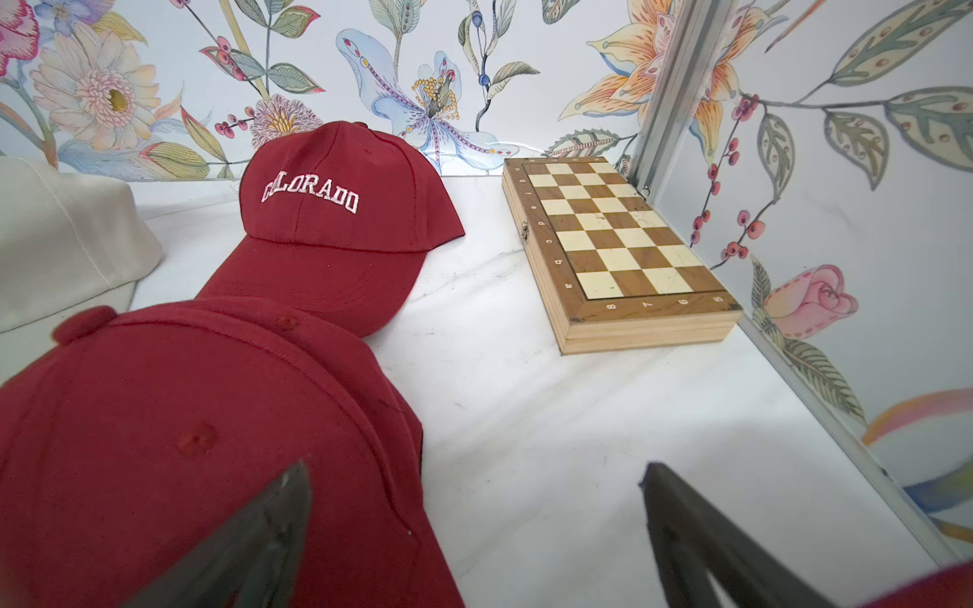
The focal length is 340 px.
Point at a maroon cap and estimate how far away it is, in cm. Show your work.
Pixel: (346, 205)
Opposite edges: (239, 195), (422, 262)
Size in the image = sqrt((422 - 239)^2 + (262 - 195)^2) = 195 px
True size: about 15.9 cm
Distance = focal length * true size / size in the image = 340 * 15.9 / 195 = 27.7 cm
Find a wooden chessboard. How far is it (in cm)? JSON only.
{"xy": [630, 292], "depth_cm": 23.6}
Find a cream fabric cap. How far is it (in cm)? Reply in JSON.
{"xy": [79, 245], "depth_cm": 23.2}
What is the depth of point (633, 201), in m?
0.328
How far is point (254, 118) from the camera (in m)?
0.412
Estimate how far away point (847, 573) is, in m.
0.154
